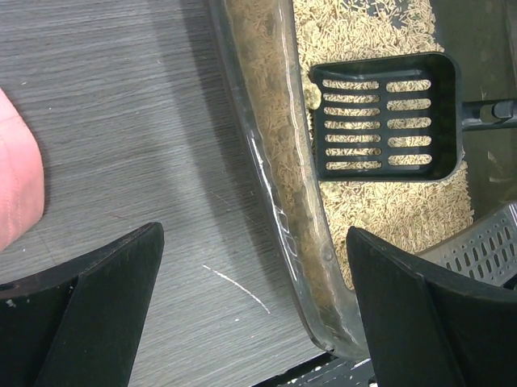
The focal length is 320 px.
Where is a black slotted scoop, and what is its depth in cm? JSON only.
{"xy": [392, 117], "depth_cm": 27.1}
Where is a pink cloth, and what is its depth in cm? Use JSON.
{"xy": [22, 191], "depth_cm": 20.6}
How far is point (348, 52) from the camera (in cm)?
27.6
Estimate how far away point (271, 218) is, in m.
0.21
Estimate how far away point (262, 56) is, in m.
0.18
